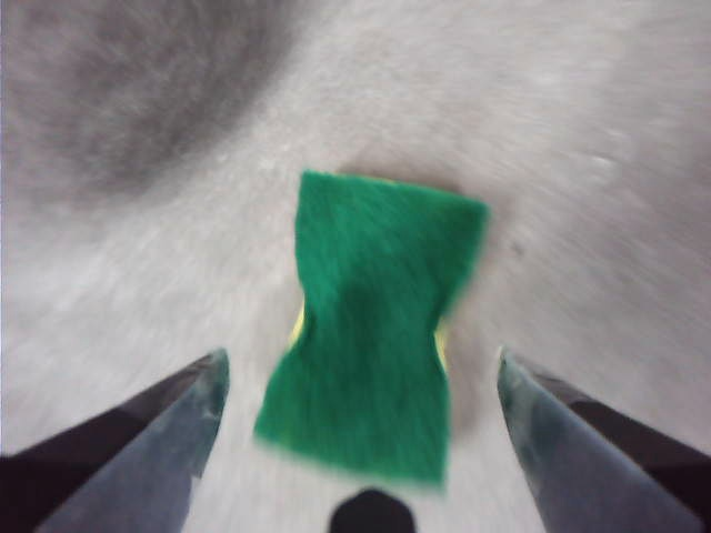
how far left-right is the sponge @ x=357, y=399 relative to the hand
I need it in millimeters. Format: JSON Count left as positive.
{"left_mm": 2}

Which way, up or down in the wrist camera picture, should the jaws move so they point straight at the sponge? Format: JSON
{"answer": "down"}

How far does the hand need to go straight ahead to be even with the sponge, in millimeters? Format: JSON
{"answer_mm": 29}

